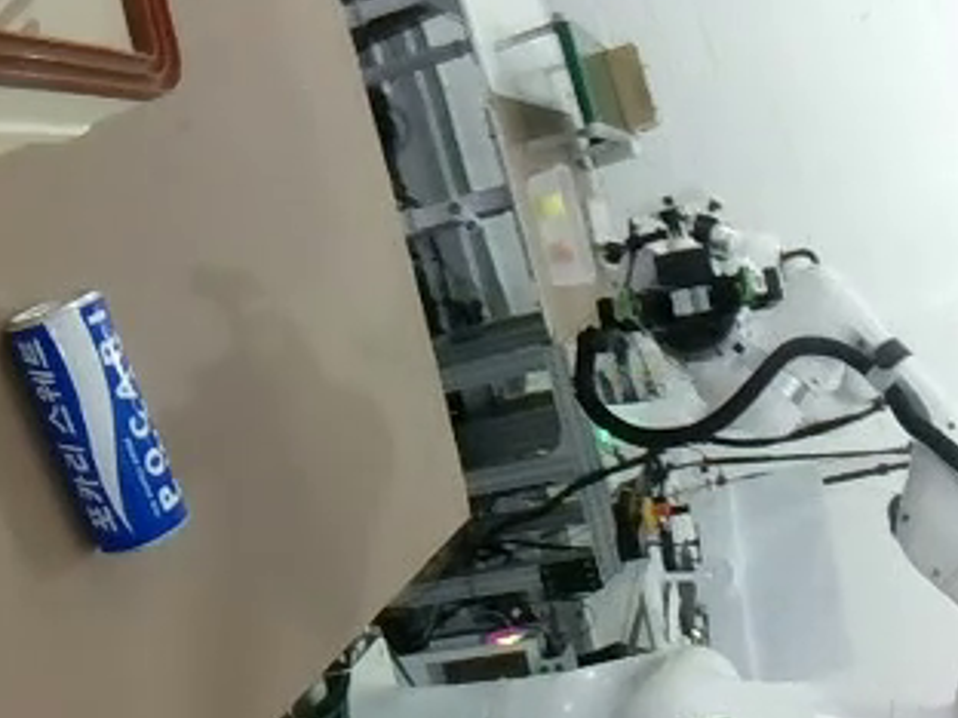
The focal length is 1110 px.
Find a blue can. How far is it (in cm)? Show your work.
Location: (69, 351)
Endpoints: (48, 305), (143, 544)
Apparent span = √((143 − 48)² + (544 − 305)²) = 257 px
Actual span ≈ 13.3 cm
Depth = focal length × actual span ÷ apparent span = 1110 × 13.3 ÷ 257 = 57.4 cm
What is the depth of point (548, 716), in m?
1.020
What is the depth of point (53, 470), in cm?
57.4
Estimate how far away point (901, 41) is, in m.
3.631
